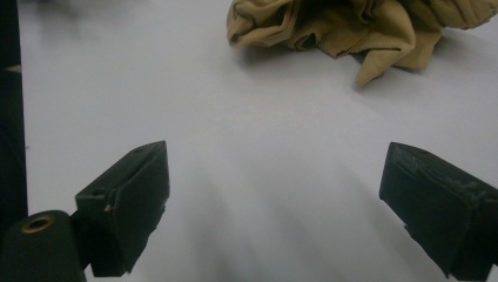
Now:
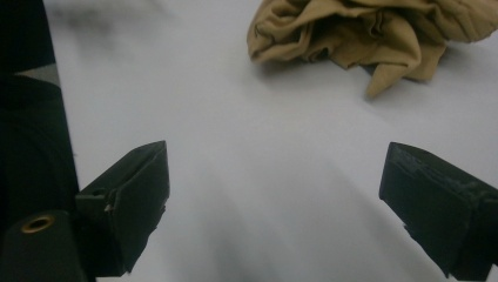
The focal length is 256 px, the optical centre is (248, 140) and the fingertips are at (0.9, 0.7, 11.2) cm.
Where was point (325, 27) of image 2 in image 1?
[312, 12]
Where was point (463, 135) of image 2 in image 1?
[461, 127]
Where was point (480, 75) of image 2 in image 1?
[478, 65]
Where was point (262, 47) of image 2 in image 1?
[242, 30]
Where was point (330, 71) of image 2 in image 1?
[318, 60]
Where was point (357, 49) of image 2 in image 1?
[347, 37]
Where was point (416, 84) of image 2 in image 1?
[409, 73]
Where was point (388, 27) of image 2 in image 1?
[379, 10]
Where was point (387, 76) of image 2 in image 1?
[378, 63]
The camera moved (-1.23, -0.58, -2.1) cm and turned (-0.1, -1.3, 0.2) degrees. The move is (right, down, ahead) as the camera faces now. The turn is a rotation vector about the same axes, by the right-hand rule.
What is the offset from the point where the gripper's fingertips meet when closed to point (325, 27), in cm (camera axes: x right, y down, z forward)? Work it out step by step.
Same point in image 1: (312, 12)
Lens distortion: small
Corrected for the turn = (312, 12) rotated by (0.1, 1.3, -0.2) degrees = (318, 10)
Parallax in y = 10 - 27 = -17 px
Pixels from centre = 10 - 140 = -130 px
Depth = (focal length * move down - pixels from centre * move ahead) / parallax = (256 * (-0.58) - (-130) * (-2.1)) / (-17) = (-148.48 - 273) / (-17) = -421.48 / (-17) = 24.8 cm
Right of the camera = (x - centre x) * depth / focal length = (325 - 248) * 24.8 / 256 = 7.5 cm
Down from the camera = (y - centre y) * depth / focal length = (27 - 140) * 24.8 / 256 = -10.9 cm
Offset = (right, down, depth) - fingertips = (7.5, -10.9, 24.8) - (0.9, 0.7, 11.2) = (6.6, -11.6, 13.6) cm
Is that point where the fingertips would close? no
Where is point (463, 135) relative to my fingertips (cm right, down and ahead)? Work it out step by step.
Same point in image 1: (461, 127)
Lens distortion: small
Corrected for the turn = (461, 127) rotated by (0.1, 1.3, -0.2) degrees = (471, 126)
Parallax in y = 126 - 135 = -9 px, too small to triangulate
Estimated depth ~ 18.9 cm
Right of the camera = (x - centre x) * depth / focal length = (463 - 248) * 18.9 / 256 = 15.9 cm
Down from the camera = (y - centre y) * depth / focal length = (135 - 140) * 18.9 / 256 = -0.4 cm
Offset = (right, down, depth) - fingertips = (15.9, -0.4, 18.9) - (0.9, 0.7, 11.2) = (15.0, -1.1, 7.7) cm
Is that point where the fingertips would close? no
